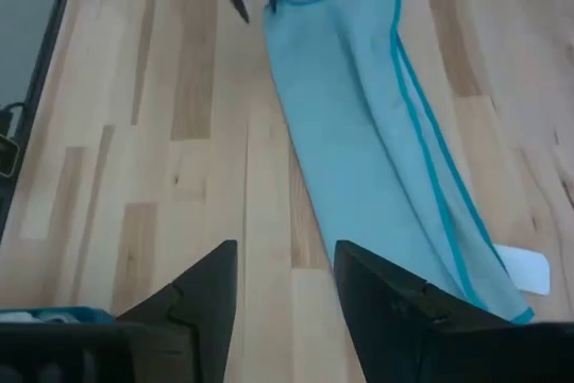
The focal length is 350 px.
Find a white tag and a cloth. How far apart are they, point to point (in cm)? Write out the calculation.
White tag: pixel (526, 265), depth ≈ 29.7 cm
Cloth: pixel (387, 192), depth ≈ 33.7 cm
Difference across the image ≈ 12.5 cm
Depth difference = 33.7 - 29.7 = 4.0 cm
Total distance = √(difference across the image² + depth difference²) = √(12.5² + 4.0²) = 13.1 cm
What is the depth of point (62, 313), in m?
0.28
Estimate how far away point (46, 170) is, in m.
0.40
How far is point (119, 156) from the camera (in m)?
0.40
